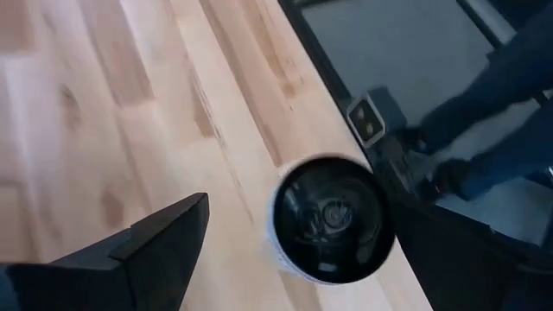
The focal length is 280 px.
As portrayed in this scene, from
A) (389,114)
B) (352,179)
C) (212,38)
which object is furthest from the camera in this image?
(212,38)

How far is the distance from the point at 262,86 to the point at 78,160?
0.655ft

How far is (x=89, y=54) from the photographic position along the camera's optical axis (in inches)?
12.04

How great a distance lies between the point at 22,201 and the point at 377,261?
303mm

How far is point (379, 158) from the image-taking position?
290 mm

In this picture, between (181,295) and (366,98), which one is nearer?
(181,295)

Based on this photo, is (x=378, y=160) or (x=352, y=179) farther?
(x=378, y=160)

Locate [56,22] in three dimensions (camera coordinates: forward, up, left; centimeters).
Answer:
(31.5, 15.4, 25.2)

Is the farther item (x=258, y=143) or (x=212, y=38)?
(x=212, y=38)

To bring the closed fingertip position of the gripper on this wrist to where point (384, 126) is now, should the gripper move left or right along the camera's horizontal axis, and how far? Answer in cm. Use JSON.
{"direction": "right", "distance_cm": 8.8}

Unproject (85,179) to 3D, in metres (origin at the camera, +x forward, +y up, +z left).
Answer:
(0.262, -0.020, 0.182)

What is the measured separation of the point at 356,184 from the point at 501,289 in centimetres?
6.7

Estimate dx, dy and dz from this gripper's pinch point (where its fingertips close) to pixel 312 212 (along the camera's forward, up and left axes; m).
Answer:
(0.009, -0.004, -0.004)

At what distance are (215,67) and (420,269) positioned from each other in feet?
0.960

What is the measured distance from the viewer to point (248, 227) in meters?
0.266

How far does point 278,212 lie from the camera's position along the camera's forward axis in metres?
0.119

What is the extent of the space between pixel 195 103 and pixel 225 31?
104 mm

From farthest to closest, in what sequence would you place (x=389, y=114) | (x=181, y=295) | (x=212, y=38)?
(x=212, y=38)
(x=389, y=114)
(x=181, y=295)

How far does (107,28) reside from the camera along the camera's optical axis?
0.320 metres

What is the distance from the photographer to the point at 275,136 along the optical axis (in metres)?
0.300

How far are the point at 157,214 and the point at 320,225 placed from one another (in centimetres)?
6.5

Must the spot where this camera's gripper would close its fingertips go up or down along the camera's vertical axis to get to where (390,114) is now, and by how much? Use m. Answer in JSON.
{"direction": "up", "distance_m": 0.060}

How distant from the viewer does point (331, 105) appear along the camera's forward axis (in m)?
0.320

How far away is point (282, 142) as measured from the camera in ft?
0.980

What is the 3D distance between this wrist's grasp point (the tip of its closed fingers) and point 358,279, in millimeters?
37

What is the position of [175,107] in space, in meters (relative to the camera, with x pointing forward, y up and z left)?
(0.297, 0.054, 0.109)

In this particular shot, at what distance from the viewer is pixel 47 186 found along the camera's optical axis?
0.256 meters
